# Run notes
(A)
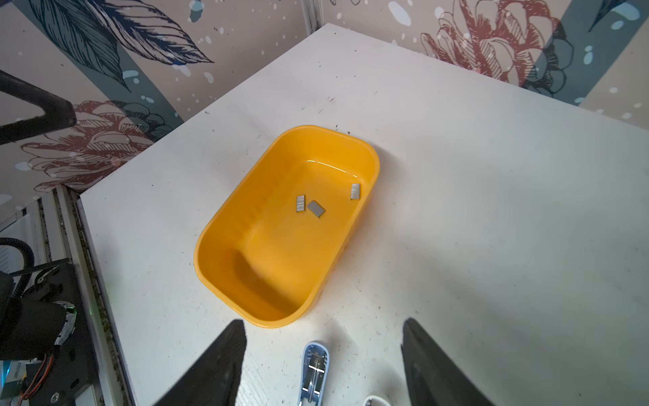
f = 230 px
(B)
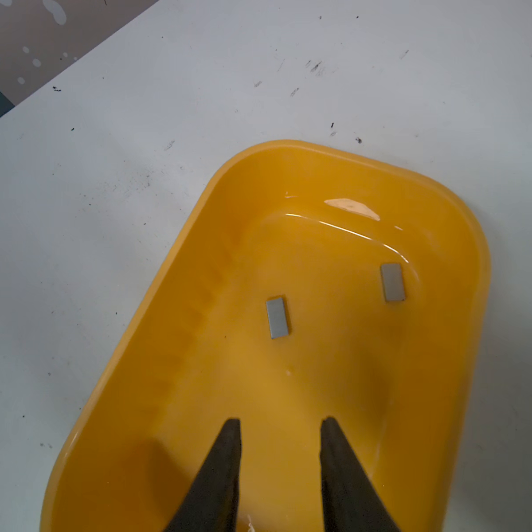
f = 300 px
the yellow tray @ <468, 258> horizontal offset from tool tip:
right 10.5 centimeters
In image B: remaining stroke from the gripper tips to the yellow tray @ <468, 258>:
8.5 centimeters
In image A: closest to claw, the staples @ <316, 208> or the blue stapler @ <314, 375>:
the blue stapler
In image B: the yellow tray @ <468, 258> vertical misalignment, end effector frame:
up 1.5 centimeters
